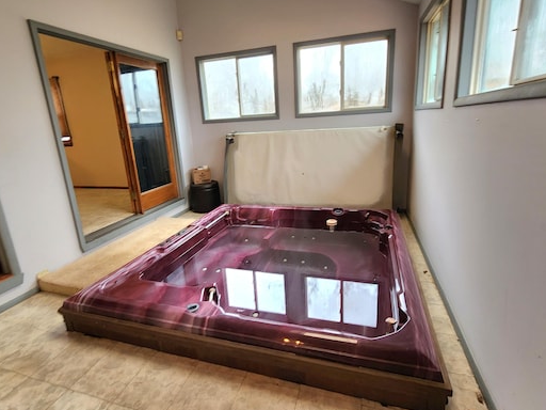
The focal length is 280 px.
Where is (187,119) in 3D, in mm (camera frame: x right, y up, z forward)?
(-1307, 1318, 4214)

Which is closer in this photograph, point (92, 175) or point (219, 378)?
point (219, 378)

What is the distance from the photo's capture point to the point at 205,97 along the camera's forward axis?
417cm

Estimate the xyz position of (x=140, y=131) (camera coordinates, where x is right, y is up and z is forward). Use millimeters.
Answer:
(-1758, 978, 3672)

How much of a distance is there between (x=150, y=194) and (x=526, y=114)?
12.2 ft

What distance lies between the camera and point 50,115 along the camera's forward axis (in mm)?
2355

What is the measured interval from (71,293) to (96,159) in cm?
395

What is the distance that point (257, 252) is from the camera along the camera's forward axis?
9.22 feet

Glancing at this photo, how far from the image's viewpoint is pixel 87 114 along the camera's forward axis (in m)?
5.14

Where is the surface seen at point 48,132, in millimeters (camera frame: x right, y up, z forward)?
(-1908, 619, 2349)

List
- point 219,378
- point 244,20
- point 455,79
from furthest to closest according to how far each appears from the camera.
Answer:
point 244,20 → point 455,79 → point 219,378

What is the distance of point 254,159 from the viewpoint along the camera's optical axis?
3809 mm

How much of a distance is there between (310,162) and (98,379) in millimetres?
2879

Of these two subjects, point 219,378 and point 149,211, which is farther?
point 149,211

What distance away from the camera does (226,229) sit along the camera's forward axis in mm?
3322

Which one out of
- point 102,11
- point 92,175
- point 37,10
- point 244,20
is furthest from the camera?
point 92,175

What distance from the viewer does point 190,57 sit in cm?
399

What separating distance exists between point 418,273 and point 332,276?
2.24 feet

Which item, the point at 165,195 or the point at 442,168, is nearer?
the point at 442,168

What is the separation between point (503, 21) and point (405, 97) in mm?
2138

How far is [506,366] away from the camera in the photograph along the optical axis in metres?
1.14

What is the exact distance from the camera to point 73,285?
2242mm

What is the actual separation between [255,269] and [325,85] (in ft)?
8.36
